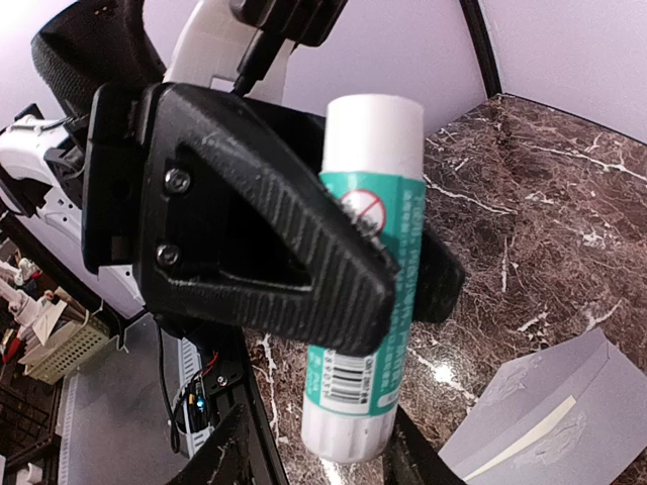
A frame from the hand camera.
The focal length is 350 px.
[INFO] deeper object, pixel x=592, y=193 vs pixel x=240, y=293: pixel x=592, y=193
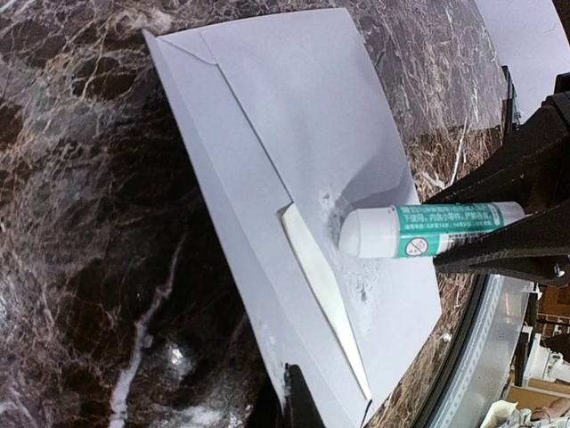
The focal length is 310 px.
[INFO] deeper object, pixel x=291, y=113 vs pixel x=113, y=298: pixel x=291, y=113
